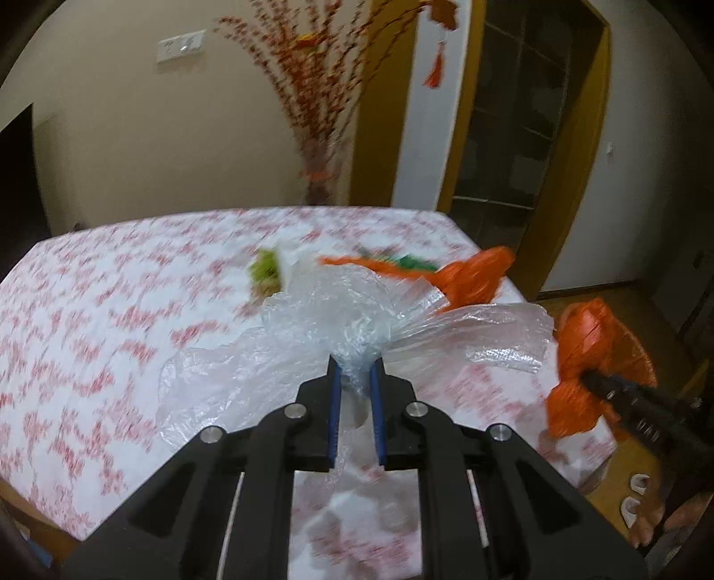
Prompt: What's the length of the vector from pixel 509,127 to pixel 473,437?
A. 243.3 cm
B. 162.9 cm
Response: B. 162.9 cm

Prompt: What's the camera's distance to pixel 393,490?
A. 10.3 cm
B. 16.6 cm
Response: B. 16.6 cm

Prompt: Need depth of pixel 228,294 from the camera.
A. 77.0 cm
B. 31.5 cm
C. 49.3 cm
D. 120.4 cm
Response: B. 31.5 cm

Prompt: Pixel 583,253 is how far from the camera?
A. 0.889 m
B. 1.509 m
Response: B. 1.509 m

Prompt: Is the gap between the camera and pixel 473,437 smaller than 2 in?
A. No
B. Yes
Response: A. No

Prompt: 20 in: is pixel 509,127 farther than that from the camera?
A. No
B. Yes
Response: B. Yes

